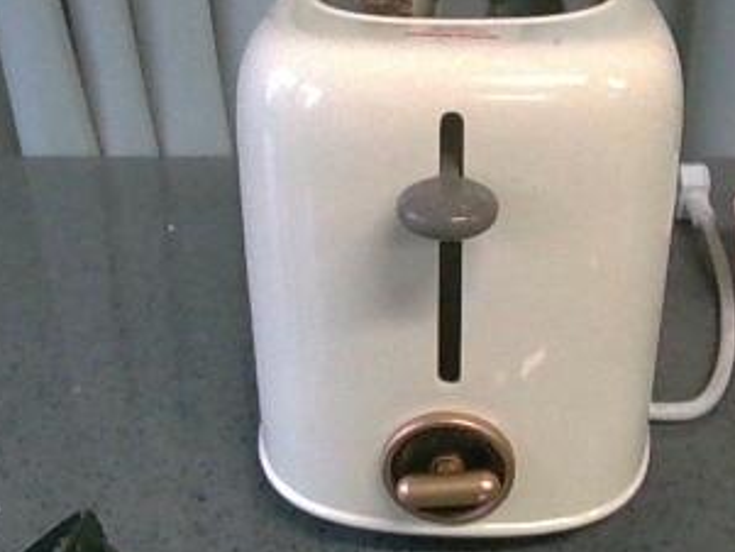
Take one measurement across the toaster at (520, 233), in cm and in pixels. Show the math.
Real span ≈ 11.9 cm
Endpoints: (245, 233), (670, 233)
Span in pixels = 670 - 245 = 425 px
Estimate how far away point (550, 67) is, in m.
0.246
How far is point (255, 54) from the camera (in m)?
0.264
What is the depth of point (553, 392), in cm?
27.8
